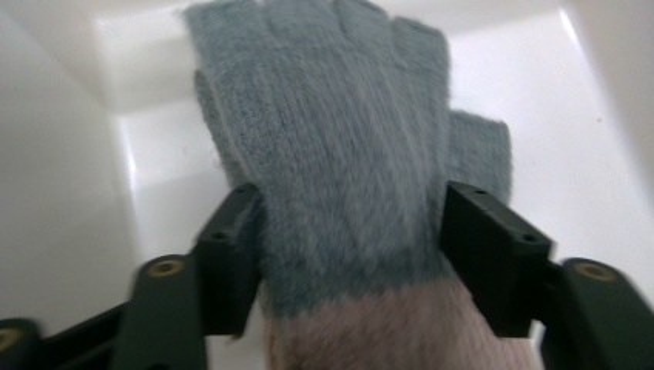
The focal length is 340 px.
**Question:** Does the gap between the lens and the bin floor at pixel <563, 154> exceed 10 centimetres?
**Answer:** Yep.

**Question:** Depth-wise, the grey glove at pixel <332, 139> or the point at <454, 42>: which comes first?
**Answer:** The grey glove at pixel <332, 139>.

